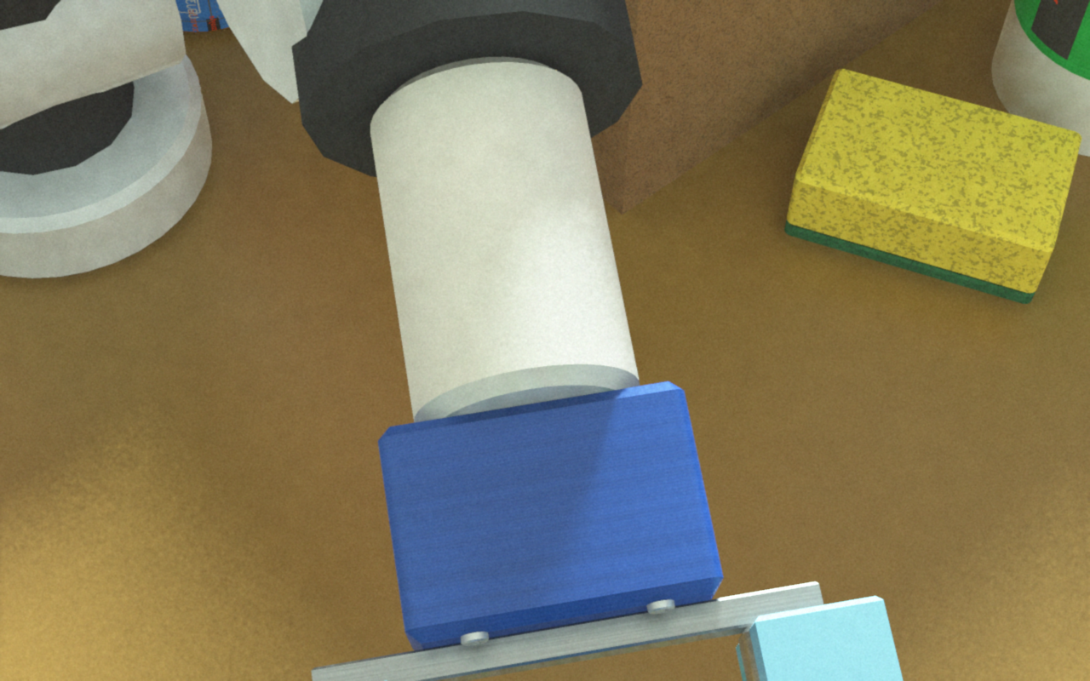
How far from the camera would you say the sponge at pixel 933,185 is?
61.5cm

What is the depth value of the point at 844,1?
66.1cm

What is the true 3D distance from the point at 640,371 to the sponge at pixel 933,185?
13.2cm

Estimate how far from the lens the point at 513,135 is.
31.1cm

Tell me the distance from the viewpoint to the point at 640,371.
60.7cm

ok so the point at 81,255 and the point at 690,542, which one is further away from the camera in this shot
the point at 81,255

